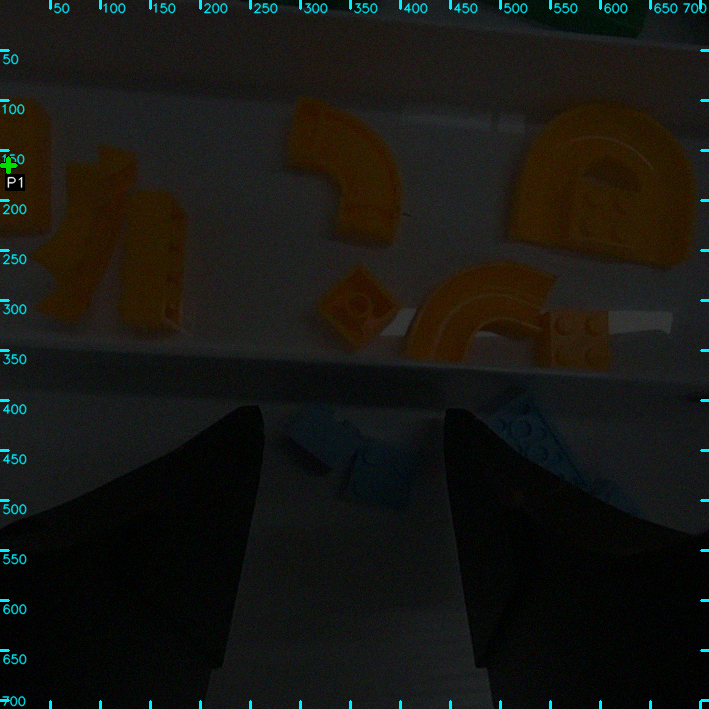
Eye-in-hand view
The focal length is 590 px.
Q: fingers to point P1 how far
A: 10.7 cm
